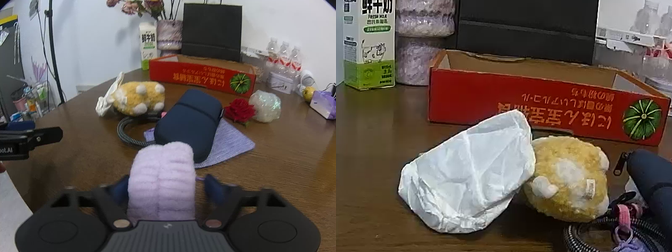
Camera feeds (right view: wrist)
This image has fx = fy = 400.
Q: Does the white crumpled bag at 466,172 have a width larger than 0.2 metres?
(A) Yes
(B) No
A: B
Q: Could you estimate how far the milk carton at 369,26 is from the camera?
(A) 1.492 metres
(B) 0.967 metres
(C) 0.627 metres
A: C
